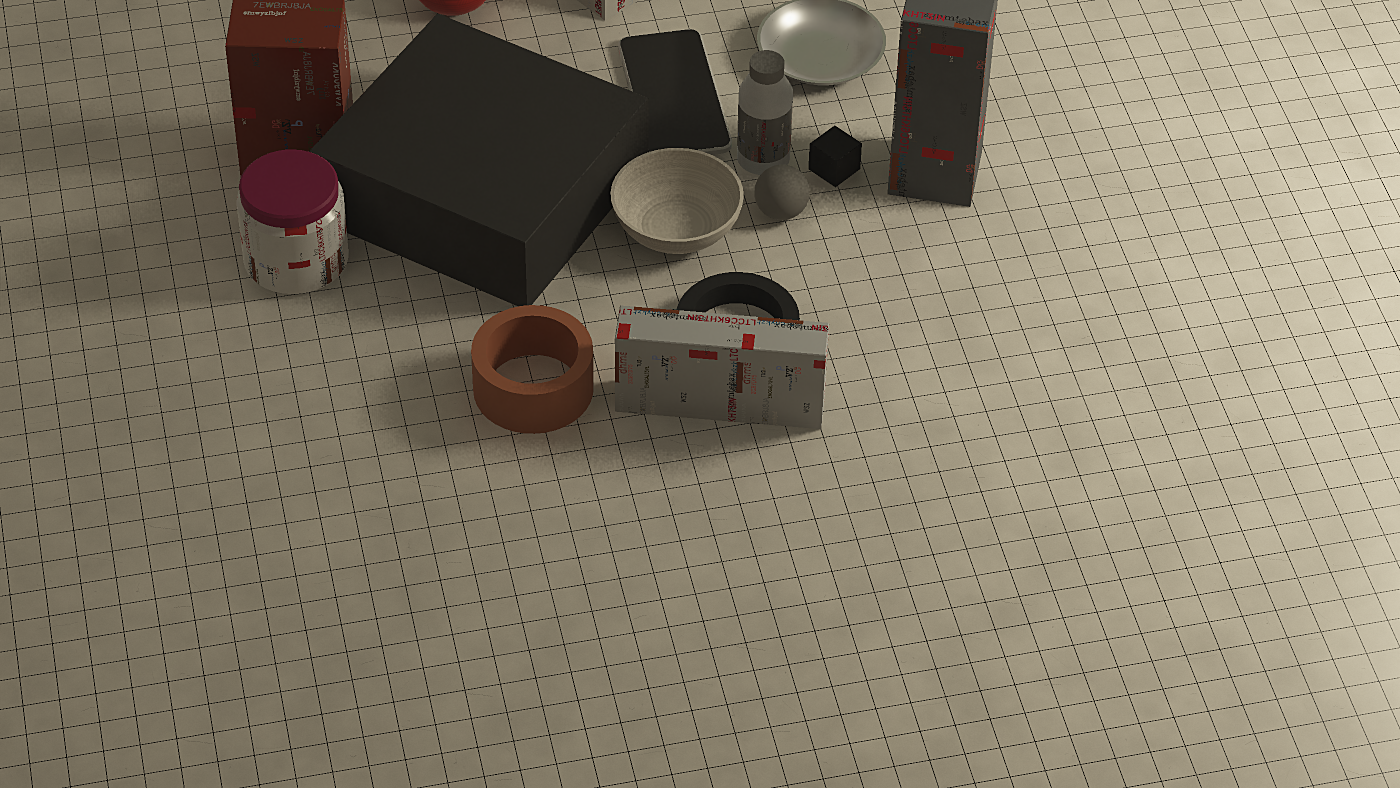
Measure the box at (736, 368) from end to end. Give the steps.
Real span ≈ 17.1 cm
Edges: (615, 358), (825, 376)
Span in pixels = √((825 - 615)² + (376 - 358)²) = 211 px
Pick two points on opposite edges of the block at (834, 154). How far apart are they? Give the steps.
Real span ≈ 4.7 cm
Edges: (813, 141), (857, 170)
Span in pixels = √((857 - 813)² + (170 - 141)²) = 53 px
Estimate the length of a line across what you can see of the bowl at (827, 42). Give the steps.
Real span ≈ 11.6 cm
Edges: (757, 42), (885, 42)
Span in pixels = 885 - 757 = 128 px
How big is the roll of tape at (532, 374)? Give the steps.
Real span ≈ 11.1 cm
Edges: (530, 305), (534, 433)
Span in pixels = √((534 - 530)² + (433 - 305)²) = 128 px
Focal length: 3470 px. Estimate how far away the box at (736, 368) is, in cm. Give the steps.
Depth = focal length × real span / span in pixels = 3470 × 17.1 / 211 = 281.2 cm
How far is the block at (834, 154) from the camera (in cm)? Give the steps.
Depth = focal length × real span / span in pixels = 3470 × 4.7 / 53 = 307.7 cm
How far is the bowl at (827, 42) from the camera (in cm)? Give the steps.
Depth = focal length × real span / span in pixels = 3470 × 11.6 / 128 = 314.5 cm
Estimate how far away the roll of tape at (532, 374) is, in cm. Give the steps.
Depth = focal length × real span / span in pixels = 3470 × 11.1 / 128 = 300.9 cm
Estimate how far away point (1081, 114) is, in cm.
311.5
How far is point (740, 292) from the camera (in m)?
2.943
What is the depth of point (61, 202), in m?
3.022
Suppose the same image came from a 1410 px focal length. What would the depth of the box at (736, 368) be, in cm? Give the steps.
Depth = focal length × real span / span in pixels = 1410 × 17.1 / 211 = 114.3 cm
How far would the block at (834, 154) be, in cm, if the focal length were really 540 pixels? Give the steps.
Depth = focal length × real span / span in pixels = 540 × 4.7 / 53 = 47.9 cm
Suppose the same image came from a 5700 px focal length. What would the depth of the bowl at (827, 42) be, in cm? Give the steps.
Depth = focal length × real span / span in pixels = 5700 × 11.6 / 128 = 516.6 cm
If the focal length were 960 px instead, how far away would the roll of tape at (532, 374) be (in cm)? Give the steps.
Depth = focal length × real span / span in pixels = 960 × 11.1 / 128 = 83.2 cm
